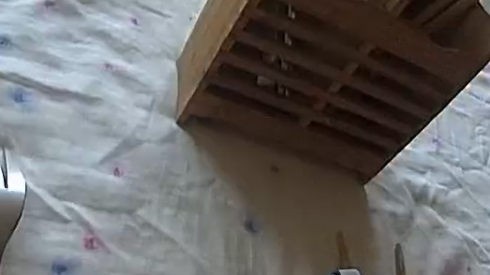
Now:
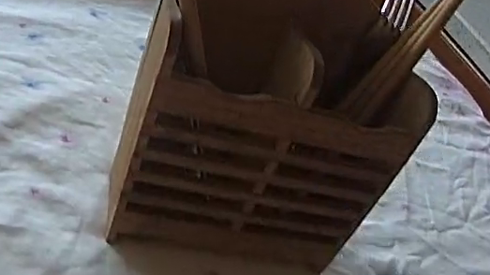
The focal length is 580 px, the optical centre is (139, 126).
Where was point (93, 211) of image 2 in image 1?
[163, 93]
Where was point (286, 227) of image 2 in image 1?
[347, 131]
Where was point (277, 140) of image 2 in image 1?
[363, 42]
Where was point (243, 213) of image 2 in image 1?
[312, 111]
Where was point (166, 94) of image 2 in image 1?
out of view
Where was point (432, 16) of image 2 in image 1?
out of view
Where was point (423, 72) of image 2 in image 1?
hidden
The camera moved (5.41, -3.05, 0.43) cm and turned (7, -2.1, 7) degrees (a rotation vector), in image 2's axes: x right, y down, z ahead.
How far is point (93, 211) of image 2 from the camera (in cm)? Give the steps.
Match in image 1: (163, 93)
Lens distortion: small
Without the rotation = (163, 93) rotated by (-7, 2.1, -7) degrees = (184, 160)
Shift in x = 184 - 93 = 91 px
Pixels from centre = 184 - 139 = 45 px
Depth = (focal length * move right - pixels from centre * move ahead) / shift = (580 * 5.41 - 45 * 0.43) / 91 = (3137.8 - 19.35) / 91 = 3118.45 / 91 = 34.3 cm
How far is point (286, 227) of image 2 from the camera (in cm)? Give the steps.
Match in image 1: (347, 131)
Lens distortion: too large to triangulate
Depth by eye ~ 31.6 cm
